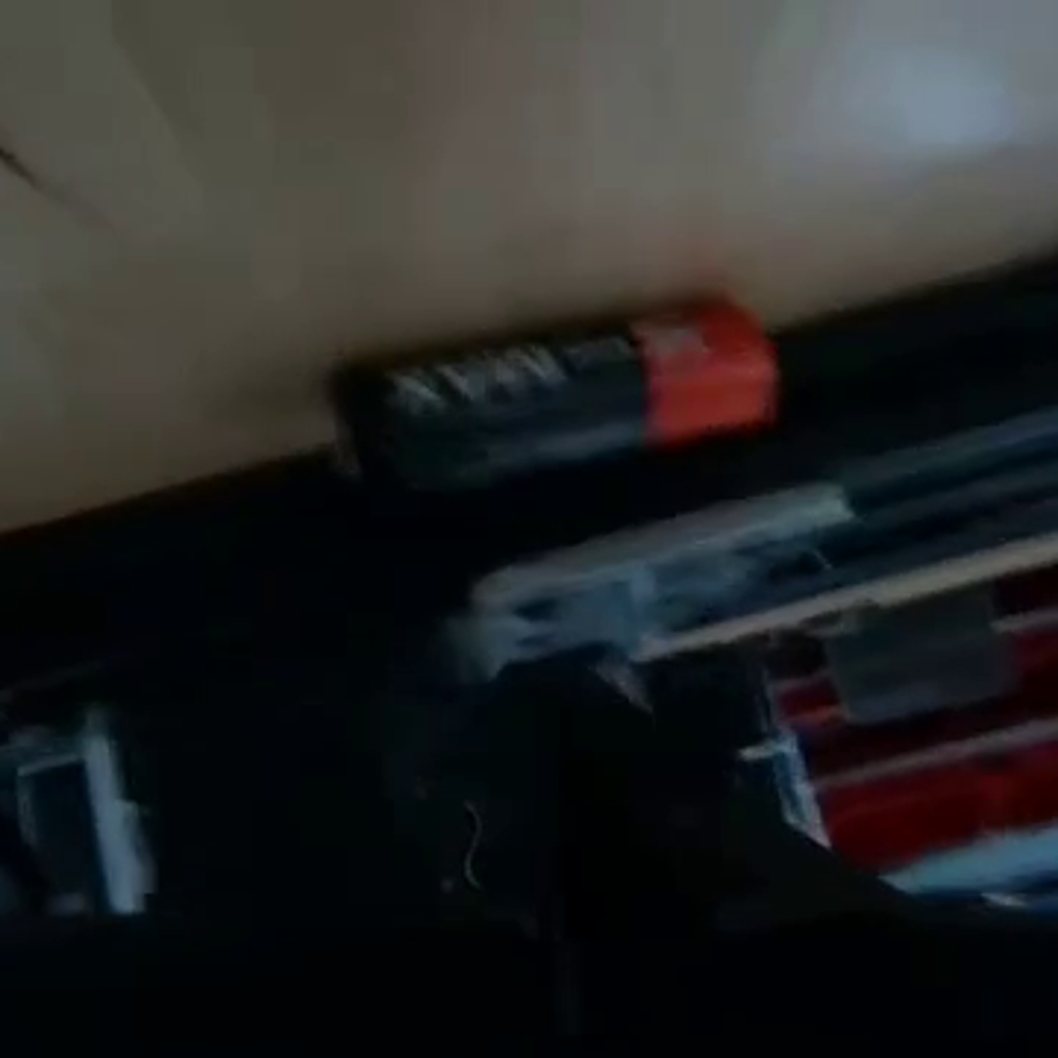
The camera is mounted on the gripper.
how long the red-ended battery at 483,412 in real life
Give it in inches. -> 2 in
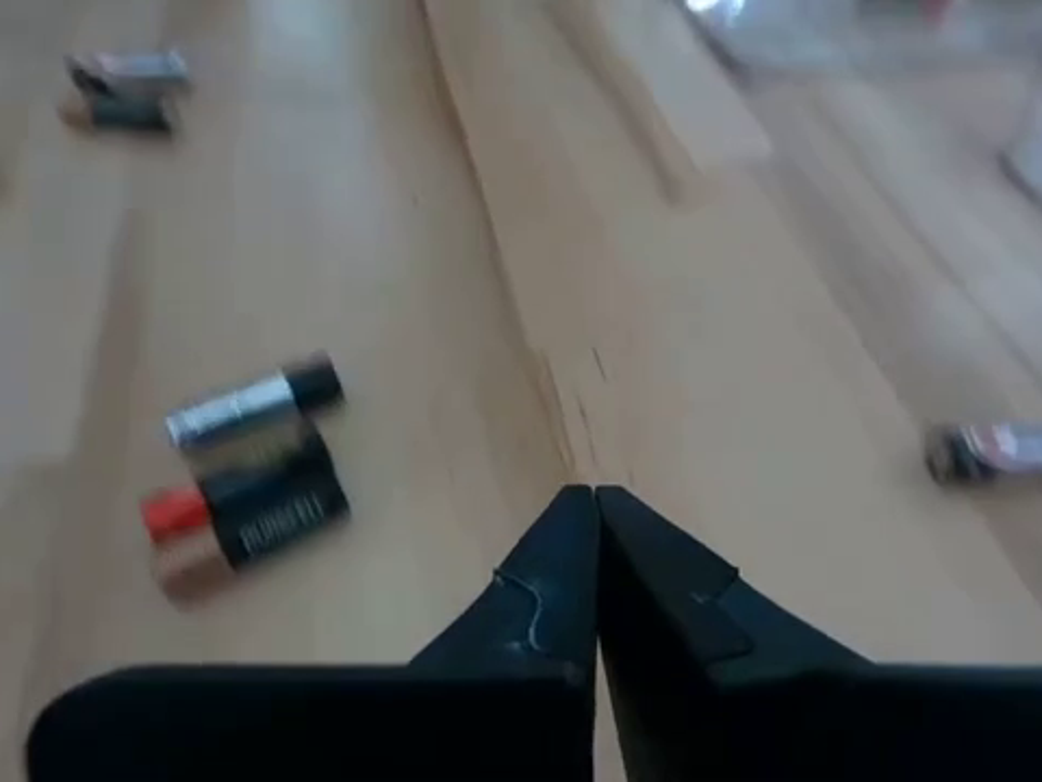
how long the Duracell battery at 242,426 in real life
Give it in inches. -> 2 in
